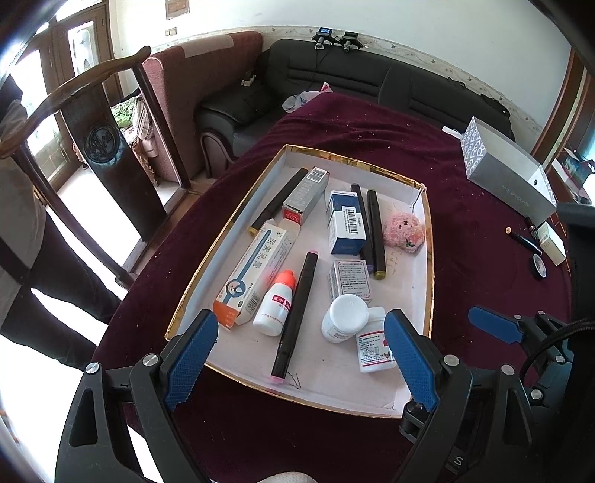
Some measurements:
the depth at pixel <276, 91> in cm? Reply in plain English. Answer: It's 116.5 centimetres away.
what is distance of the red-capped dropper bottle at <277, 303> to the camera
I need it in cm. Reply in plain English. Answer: Estimated at 20.0 centimetres.
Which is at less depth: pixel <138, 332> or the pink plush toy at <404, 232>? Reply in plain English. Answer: Pixel <138, 332> is closer to the camera.
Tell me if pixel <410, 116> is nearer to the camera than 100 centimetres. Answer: yes
